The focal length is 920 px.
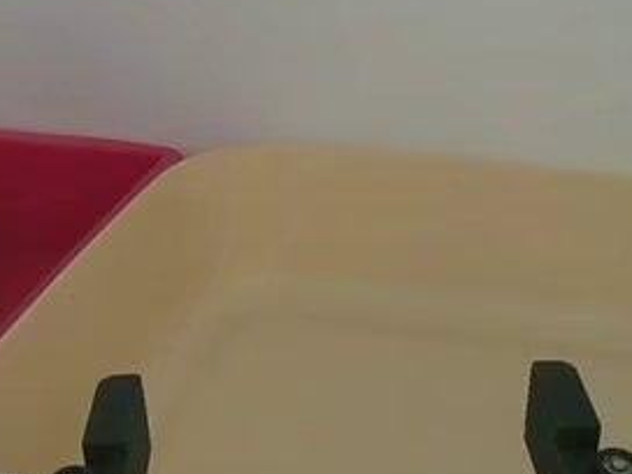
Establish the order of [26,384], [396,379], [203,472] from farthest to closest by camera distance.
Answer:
[396,379] → [203,472] → [26,384]

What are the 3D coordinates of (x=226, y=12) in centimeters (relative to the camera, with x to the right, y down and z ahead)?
(-4.3, -10.7, 43.1)

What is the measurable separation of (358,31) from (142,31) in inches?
4.34

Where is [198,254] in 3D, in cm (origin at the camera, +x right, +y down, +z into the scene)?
(-5.7, 0.8, 44.8)

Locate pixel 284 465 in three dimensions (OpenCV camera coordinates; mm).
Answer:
(-12, 90, 364)

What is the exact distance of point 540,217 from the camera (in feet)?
1.357

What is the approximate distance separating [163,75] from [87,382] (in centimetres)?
17.2

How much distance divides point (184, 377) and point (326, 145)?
0.130m

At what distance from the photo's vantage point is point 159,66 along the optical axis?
45.4cm

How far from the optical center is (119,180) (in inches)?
18.44

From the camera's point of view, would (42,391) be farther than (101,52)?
No

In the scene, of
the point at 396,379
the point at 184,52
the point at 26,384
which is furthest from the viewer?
the point at 184,52

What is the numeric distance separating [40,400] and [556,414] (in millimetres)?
211

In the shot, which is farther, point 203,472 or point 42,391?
point 203,472

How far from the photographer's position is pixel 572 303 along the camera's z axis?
16.62 inches

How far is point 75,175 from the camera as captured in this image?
473 millimetres

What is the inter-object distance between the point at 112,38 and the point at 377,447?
23.8 centimetres

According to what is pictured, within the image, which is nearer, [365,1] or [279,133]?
[365,1]

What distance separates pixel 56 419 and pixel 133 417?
0.180 m

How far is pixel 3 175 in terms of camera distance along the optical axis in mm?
482

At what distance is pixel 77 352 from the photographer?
0.346 m

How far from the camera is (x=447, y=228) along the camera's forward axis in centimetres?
43.3

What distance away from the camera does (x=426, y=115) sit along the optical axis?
0.423 metres
